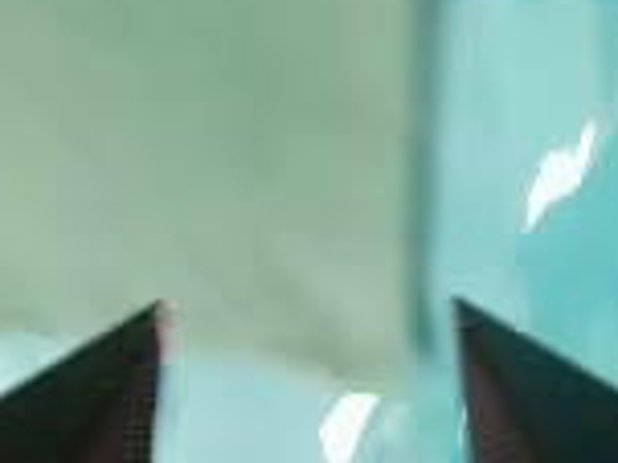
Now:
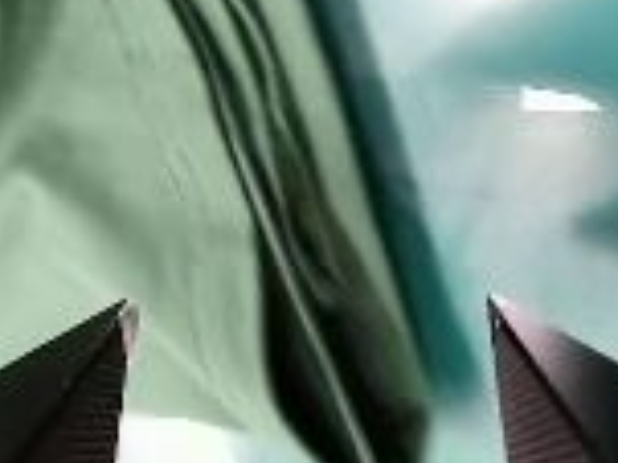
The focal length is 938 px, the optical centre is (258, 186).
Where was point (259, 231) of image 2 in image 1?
moved
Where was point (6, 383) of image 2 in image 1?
on the gripper
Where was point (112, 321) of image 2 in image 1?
on the gripper
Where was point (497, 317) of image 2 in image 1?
on the gripper
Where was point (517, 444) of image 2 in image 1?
on the gripper
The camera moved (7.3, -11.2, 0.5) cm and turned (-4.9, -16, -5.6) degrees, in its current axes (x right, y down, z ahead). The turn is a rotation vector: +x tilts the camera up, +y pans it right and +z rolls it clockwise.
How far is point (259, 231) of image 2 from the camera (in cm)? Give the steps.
Same point in image 1: it moved, so can't triangulate
Estimated depth ~ 20.6 cm
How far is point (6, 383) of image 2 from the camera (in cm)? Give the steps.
Same point in image 1: it moves with the camera, so can't triangulate
Estimated depth ~ 13.1 cm
